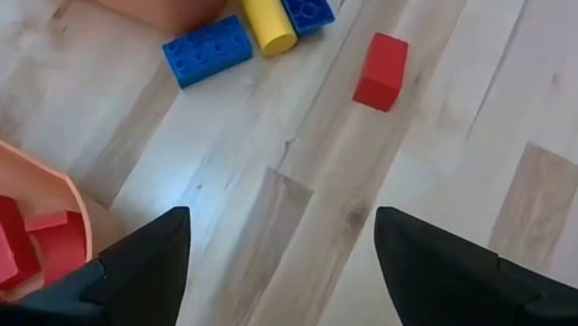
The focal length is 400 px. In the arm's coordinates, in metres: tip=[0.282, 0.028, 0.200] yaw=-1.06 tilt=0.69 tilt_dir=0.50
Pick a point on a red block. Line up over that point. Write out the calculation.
Red block: at (380, 84)
Spot straight below the gripper: (258, 276)
Offset right in the picture: about 0.092 m
Offset up in the picture: about 0.135 m
Picture right, in the arm's axes = (cos(yaw), sin(yaw)) = (cos(-1.06), sin(-1.06)) = (0.489, -0.872)
Picture up, in the arm's axes = (-sin(yaw), cos(yaw)) = (0.872, 0.489)
Move = offset right * picture right + offset up * picture up = 0.092 * (0.489, -0.872) + 0.135 * (0.872, 0.489) = (0.163, -0.014) m
New position = tip + move = (0.282, 0.028) + (0.163, -0.014) = (0.445, 0.014) m
Length of the move = sqrt(0.163^2 + (-0.014)^2) = 0.164 m
Lined up already (within 0.02 m)? 0.164 >= 0.02, so no
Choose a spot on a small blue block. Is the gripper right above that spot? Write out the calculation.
Small blue block: at (212, 47)
Spot straight below the gripper: (258, 276)
Offset right in the picture: about -0.033 m
Offset up in the picture: about 0.168 m
Picture right, in the arm's axes = (cos(yaw), sin(yaw)) = (cos(-1.06), sin(-1.06)) = (0.489, -0.872)
Picture up, in the arm's axes = (-sin(yaw), cos(yaw)) = (0.872, 0.489)
Move = offset right * picture right + offset up * picture up = -0.033 * (0.489, -0.872) + 0.168 * (0.872, 0.489) = (0.130, 0.111) m
New position = tip + move = (0.282, 0.028) + (0.130, 0.111) = (0.412, 0.139) m
Length of the move = sqrt(0.130^2 + 0.111^2) = 0.171 m
Lined up (within 0.02 m)? 0.171 >= 0.02, so no
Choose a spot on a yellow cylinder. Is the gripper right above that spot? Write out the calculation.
Yellow cylinder: at (261, 6)
Spot straight below the gripper: (258, 276)
Offset right in the picture: about 0.004 m
Offset up in the picture: about 0.198 m
Picture right, in the arm's axes = (cos(yaw), sin(yaw)) = (cos(-1.06), sin(-1.06)) = (0.489, -0.872)
Picture up, in the arm's axes = (-sin(yaw), cos(yaw)) = (0.872, 0.489)
Move = offset right * picture right + offset up * picture up = 0.004 * (0.489, -0.872) + 0.198 * (0.872, 0.489) = (0.175, 0.093) m
New position = tip + move = (0.282, 0.028) + (0.175, 0.093) = (0.457, 0.121) m
Length of the move = sqrt(0.175^2 + 0.093^2) = 0.198 m
Lined up (within 0.02 m)? 0.198 >= 0.02, so no
